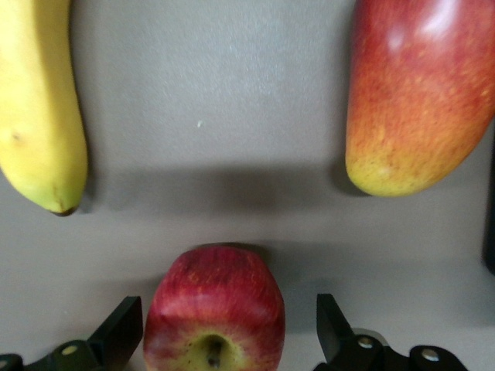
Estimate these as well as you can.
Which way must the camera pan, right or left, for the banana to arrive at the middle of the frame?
left
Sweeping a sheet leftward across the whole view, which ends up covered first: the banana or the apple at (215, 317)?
the apple
